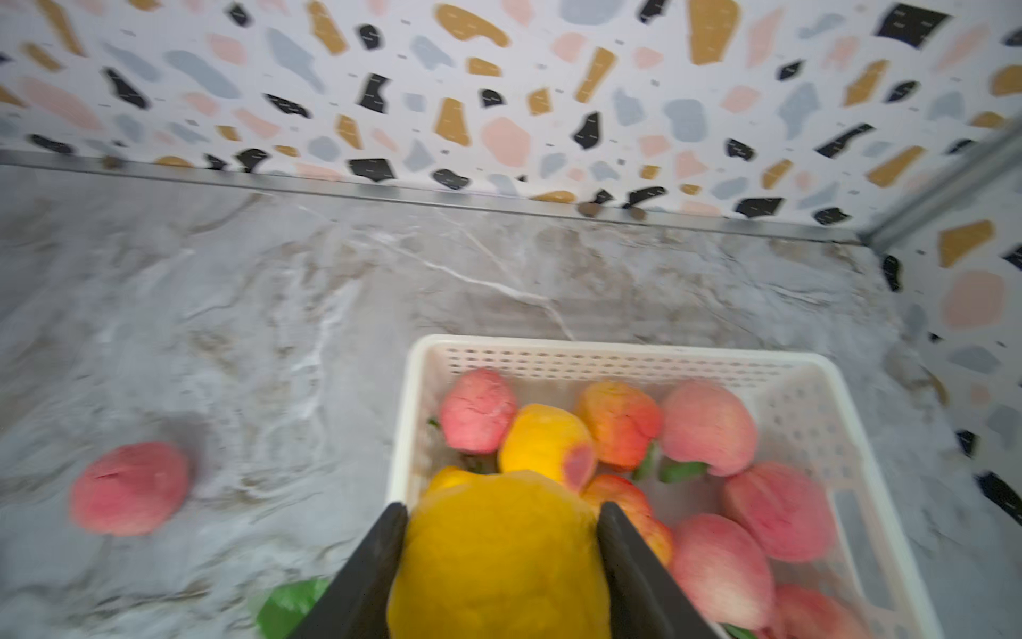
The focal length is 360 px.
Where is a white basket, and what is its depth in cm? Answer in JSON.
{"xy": [789, 387], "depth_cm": 30.8}
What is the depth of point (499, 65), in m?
0.343
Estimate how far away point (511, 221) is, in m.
0.436
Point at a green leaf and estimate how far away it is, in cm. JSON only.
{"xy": [676, 471], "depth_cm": 30.1}
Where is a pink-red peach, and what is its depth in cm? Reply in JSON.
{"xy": [711, 433], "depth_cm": 27.4}
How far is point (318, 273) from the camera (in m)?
0.391
